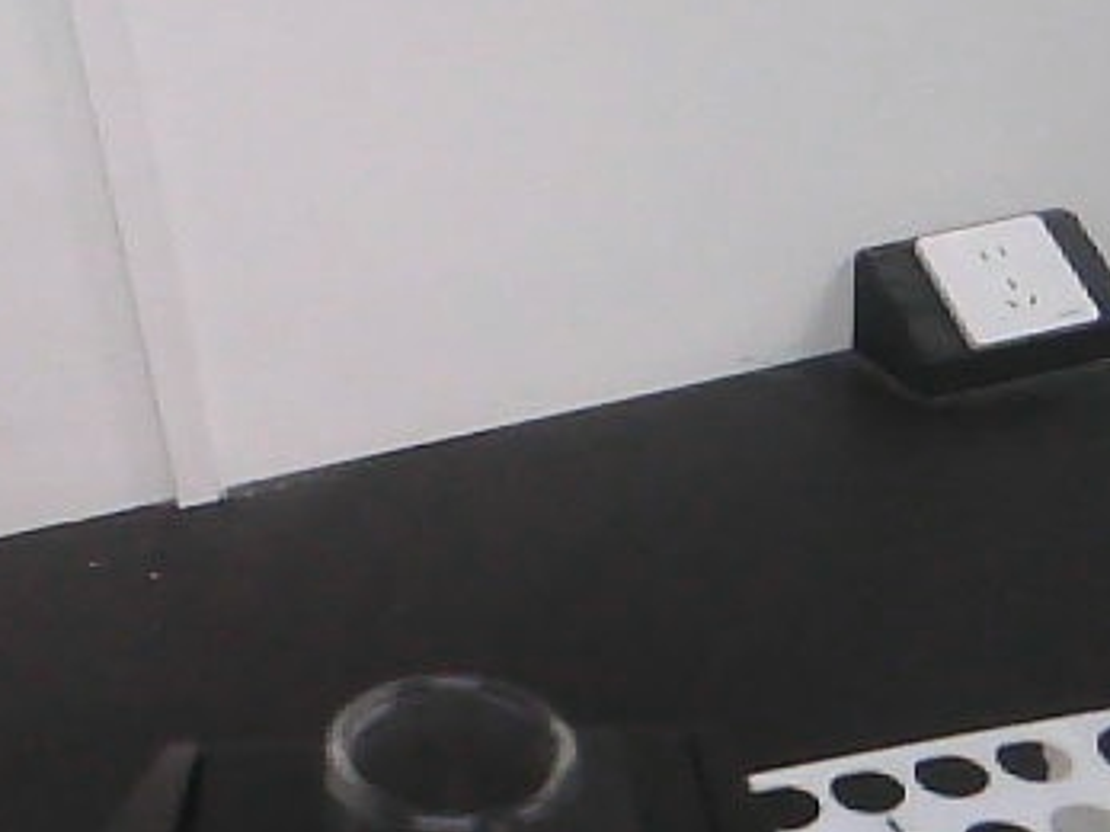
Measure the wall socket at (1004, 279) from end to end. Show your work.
Actual size ~ 8.7 cm
Edges: (942, 295), (1070, 264)
Size in the image = sqrt((1070 - 942)**2 + (295 - 264)**2) = 132 px
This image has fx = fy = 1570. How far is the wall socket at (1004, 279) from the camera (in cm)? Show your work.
Distance from the camera = focal length * actual size / size in the image = 1570 * 8.7 / 132 = 103.5 cm
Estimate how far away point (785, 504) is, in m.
0.865
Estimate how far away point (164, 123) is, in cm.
84.8
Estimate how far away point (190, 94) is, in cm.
84.6
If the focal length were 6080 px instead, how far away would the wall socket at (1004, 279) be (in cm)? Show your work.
Distance from the camera = focal length * actual size / size in the image = 6080 * 8.7 / 132 = 400.7 cm
